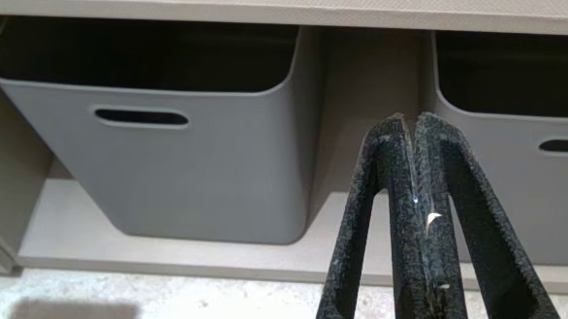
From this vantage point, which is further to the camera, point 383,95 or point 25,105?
point 383,95

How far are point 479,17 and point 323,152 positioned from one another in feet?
1.41

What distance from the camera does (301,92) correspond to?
0.54 metres

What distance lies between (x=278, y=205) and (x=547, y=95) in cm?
35.8

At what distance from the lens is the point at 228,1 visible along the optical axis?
0.39 meters

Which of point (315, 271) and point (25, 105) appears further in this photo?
point (315, 271)

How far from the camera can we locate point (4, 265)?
751 mm

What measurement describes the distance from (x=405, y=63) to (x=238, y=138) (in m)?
0.39

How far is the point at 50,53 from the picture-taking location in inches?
23.23

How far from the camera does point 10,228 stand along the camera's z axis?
0.73 m

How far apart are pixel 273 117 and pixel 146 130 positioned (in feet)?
0.37

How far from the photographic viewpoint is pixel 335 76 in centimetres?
84.8

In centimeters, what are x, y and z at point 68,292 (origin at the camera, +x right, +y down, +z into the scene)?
(-24.9, 15.4, 76.9)

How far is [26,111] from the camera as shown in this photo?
550 mm

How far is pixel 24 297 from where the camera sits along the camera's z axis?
2.526 ft

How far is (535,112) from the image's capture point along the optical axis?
2.358ft

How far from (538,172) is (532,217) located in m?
0.09

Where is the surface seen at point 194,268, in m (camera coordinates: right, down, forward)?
(-0.101, 0.124, 0.746)

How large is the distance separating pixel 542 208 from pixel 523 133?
0.14m

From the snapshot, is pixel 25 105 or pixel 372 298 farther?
pixel 372 298

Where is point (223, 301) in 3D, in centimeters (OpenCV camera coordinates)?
(-6.8, 16.3, 74.3)
